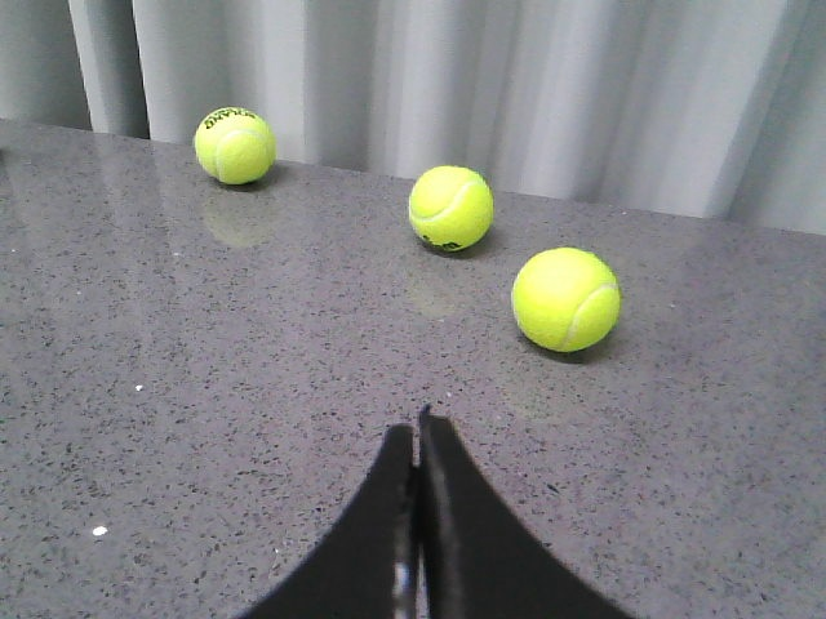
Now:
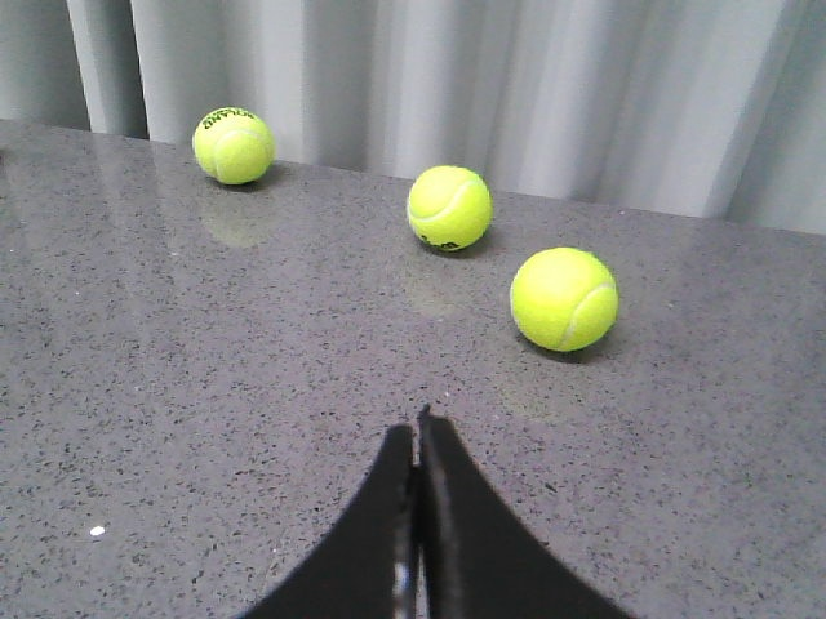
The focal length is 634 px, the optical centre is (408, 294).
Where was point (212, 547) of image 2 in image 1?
[214, 547]
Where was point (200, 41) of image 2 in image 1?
[202, 41]
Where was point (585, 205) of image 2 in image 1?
[587, 205]
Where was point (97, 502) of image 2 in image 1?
[99, 502]
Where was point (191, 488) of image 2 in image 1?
[193, 488]
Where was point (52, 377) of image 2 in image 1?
[54, 376]
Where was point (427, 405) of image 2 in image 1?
[428, 405]
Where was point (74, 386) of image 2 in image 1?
[75, 385]
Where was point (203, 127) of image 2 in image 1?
[204, 126]
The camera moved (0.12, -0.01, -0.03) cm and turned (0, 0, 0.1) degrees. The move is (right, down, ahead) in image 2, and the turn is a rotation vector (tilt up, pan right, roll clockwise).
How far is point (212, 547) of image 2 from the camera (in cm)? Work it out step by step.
In image 1: (214, 547)
Lens distortion: small
Corrected for the turn = (214, 547) rotated by (0, 0, -0.1) degrees = (214, 547)
Disparity in x = 214 − 212 = 2 px, too small to triangulate
Depth ≈ 27.9 cm
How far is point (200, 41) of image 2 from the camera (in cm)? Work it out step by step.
In image 1: (202, 41)
Lens distortion: small
Corrected for the turn = (202, 41) rotated by (0, 0, -0.1) degrees = (202, 41)
Disparity in x = 202 − 200 = 2 px, too small to triangulate
Depth ≈ 60.6 cm
